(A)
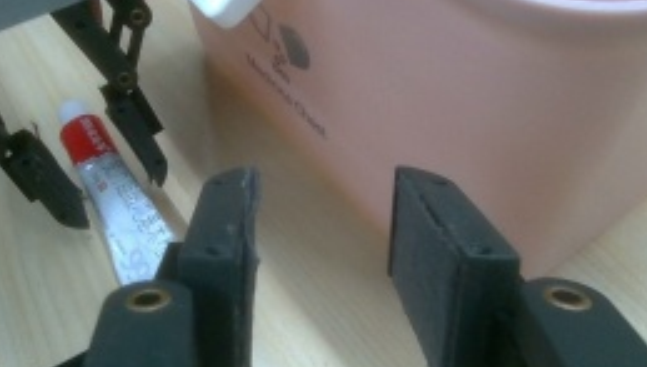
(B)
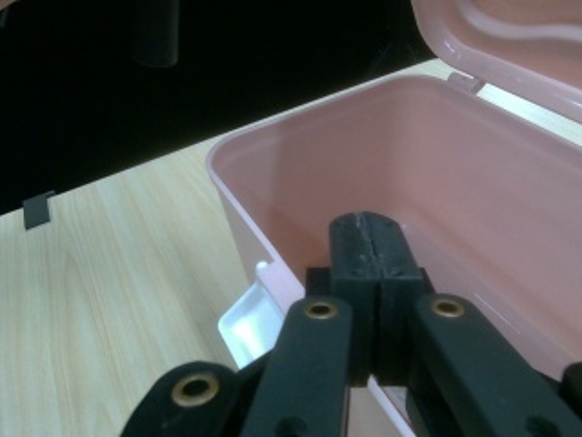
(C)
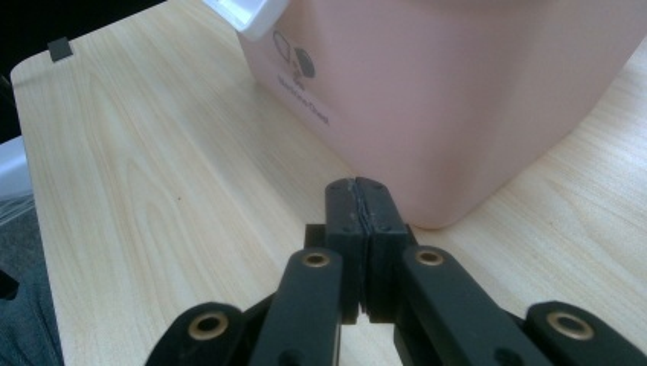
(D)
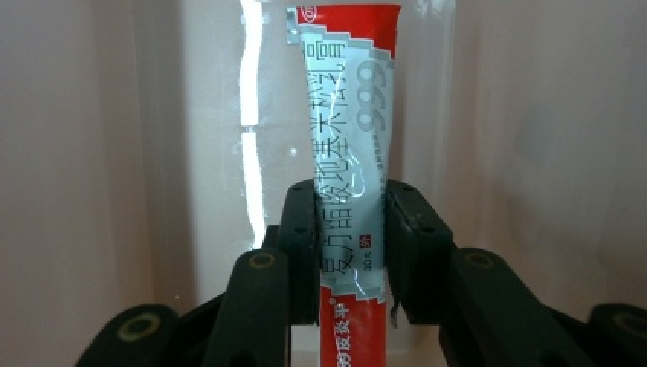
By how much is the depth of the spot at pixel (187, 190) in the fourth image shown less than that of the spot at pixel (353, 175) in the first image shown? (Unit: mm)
42
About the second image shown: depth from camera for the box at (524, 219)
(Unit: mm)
225
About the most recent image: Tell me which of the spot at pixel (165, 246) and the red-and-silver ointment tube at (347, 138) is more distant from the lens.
spot at pixel (165, 246)
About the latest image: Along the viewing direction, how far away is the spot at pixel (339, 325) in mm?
98
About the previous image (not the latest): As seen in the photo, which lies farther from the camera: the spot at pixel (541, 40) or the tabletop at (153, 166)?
tabletop at (153, 166)
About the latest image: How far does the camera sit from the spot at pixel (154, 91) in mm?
154
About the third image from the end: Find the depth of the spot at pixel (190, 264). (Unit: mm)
327
